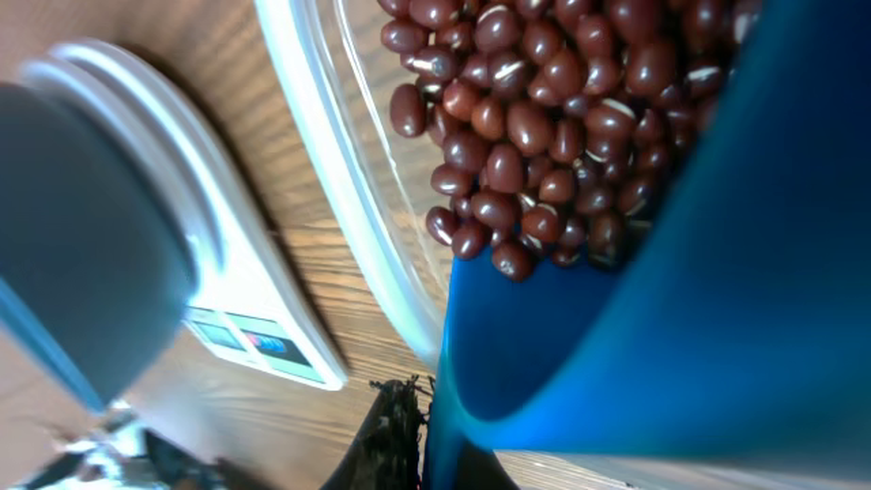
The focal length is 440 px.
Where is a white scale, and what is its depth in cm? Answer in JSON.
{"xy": [252, 320], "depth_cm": 26.1}
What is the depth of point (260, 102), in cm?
18.9
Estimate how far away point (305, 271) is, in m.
0.24
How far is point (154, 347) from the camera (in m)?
0.21
